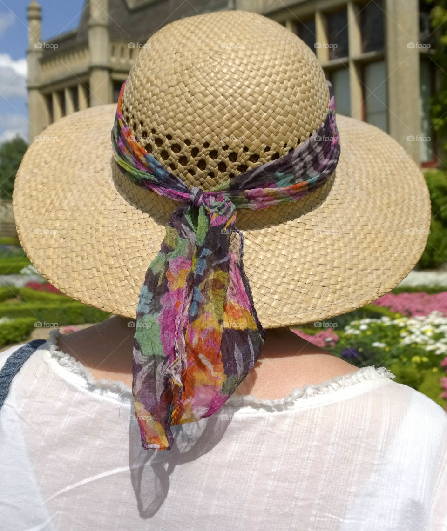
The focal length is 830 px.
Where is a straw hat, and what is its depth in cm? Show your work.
Position in the image: (207, 141)
Edges: (22, 163), (427, 195)
Size in pixels = √((427 − 22)² + (195 − 163)²) = 406 px
True size ≈ 38.0 cm
Distance from the camera = focal length × true size ÷ size in pixels = 830 × 38.0 ÷ 406 = 77.7 cm
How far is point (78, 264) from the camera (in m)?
0.79
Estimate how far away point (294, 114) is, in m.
0.74
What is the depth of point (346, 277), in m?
0.78
